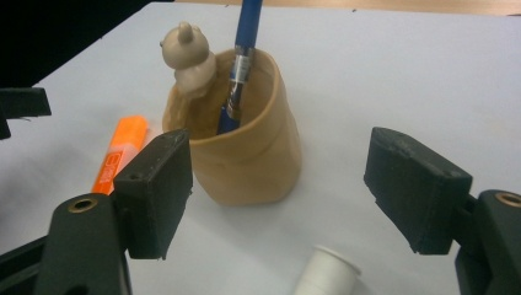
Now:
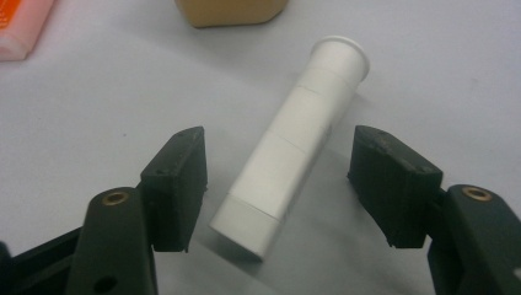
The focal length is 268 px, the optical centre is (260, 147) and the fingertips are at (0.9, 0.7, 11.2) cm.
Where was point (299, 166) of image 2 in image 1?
out of view
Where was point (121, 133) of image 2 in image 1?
out of view
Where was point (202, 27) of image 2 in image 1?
[229, 205]
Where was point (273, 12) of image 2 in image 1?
[283, 192]
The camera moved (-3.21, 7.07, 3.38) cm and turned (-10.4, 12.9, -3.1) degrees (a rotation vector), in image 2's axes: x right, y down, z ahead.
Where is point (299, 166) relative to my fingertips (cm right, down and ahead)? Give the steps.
In image 1: out of view, so can't triangulate
Depth ≈ 8.7 cm
Right of the camera = (x − centre x) × depth ÷ focal length = (299 − 260) × 8.7 ÷ 268 = 1.3 cm
Down from the camera = (y − centre y) × depth ÷ focal length = (166 − 147) × 8.7 ÷ 268 = 0.6 cm
Offset = (right, down, depth) − fingertips = (1.3, 0.6, 8.7) − (0.9, 0.7, 11.2) = (0.4, -0.1, -2.5) cm
Between the fingers? yes
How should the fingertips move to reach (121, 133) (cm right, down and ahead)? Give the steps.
In image 1: out of view, so can't triangulate
Depth ≈ 11.8 cm
Right of the camera = (x − centre x) × depth ÷ focal length = (121 − 260) × 11.8 ÷ 268 = -6.1 cm
Down from the camera = (y − centre y) × depth ÷ focal length = (133 − 147) × 11.8 ÷ 268 = -0.6 cm
Offset = (right, down, depth) − fingertips = (-6.1, -0.6, 11.8) − (0.9, 0.7, 11.2) = (-7.0, -1.3, 0.6) cm
Between the fingers? no
